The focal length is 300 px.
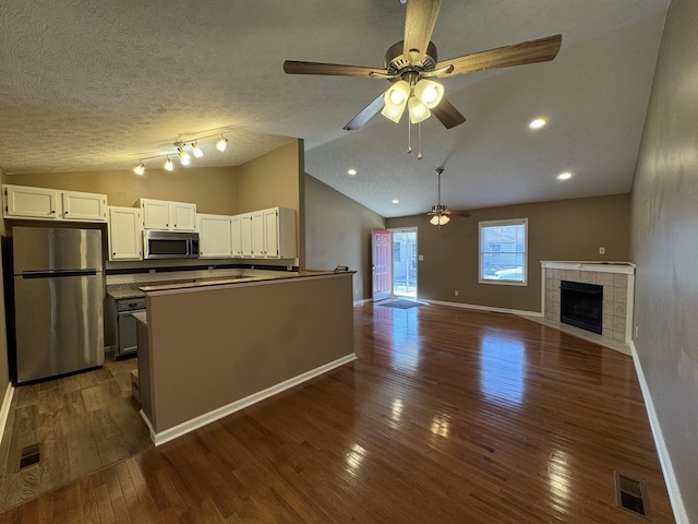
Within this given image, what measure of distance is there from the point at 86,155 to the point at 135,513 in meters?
3.59

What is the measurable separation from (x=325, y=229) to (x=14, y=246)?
5027 mm

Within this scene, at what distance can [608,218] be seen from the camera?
19.2 feet

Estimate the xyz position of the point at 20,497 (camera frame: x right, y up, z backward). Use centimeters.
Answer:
(-198, -141, -179)

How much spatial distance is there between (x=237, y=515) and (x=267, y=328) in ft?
5.08

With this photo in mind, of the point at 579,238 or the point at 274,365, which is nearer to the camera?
the point at 274,365

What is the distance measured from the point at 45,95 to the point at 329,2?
2.06 metres

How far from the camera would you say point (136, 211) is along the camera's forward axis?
419 centimetres

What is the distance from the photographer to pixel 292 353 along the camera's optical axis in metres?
3.24

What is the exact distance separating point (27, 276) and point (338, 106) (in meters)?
3.86

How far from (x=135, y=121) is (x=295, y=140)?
6.19 ft

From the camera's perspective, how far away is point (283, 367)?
3.14 meters

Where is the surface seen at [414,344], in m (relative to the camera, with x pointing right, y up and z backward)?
(1.04, -1.29, -4.65)

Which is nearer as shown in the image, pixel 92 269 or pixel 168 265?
pixel 92 269

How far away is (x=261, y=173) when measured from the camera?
4812mm

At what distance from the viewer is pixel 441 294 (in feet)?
26.7

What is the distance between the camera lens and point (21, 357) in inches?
127

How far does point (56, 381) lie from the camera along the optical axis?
3400 millimetres

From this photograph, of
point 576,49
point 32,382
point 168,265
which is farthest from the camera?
point 168,265

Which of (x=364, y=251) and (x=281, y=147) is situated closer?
(x=281, y=147)

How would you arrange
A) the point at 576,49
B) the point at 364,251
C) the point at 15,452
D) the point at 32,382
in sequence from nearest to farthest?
the point at 15,452
the point at 576,49
the point at 32,382
the point at 364,251

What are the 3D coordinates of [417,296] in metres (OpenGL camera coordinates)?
(1.99, -1.00, -8.66)

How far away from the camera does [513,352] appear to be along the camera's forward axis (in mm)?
4309
